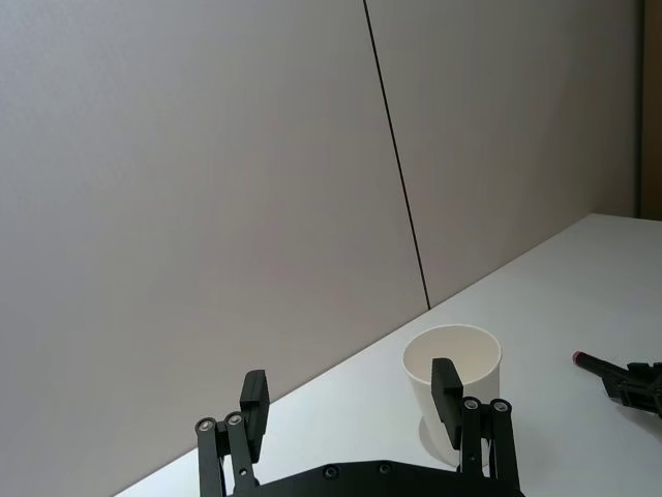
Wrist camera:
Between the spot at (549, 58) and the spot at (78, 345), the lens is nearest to the spot at (78, 345).
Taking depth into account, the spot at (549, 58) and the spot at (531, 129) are 11 centimeters apart.
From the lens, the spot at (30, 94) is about 35 centimeters away.
